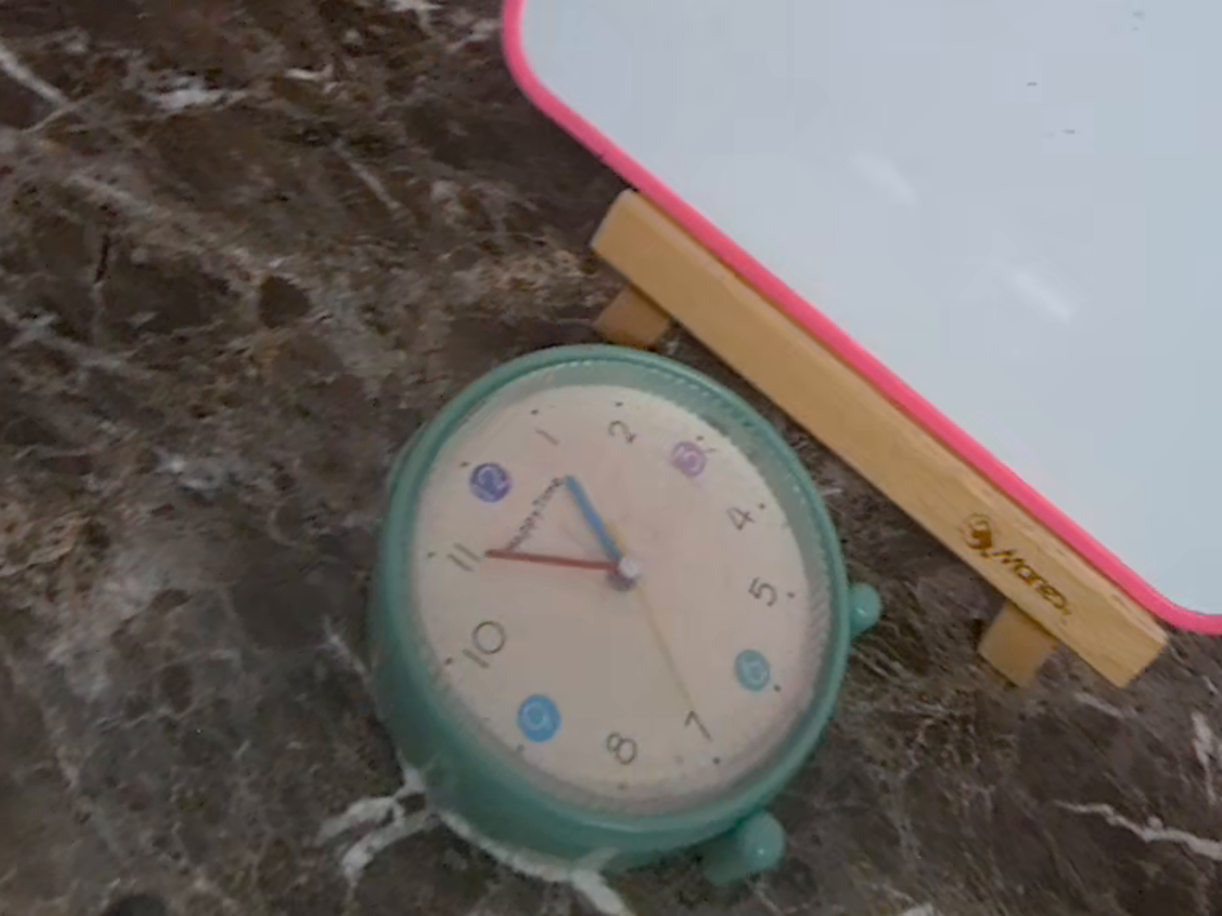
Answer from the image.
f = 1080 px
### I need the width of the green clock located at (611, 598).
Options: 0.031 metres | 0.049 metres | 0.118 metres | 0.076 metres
0.118 metres

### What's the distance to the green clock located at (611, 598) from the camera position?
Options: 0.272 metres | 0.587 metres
0.272 metres

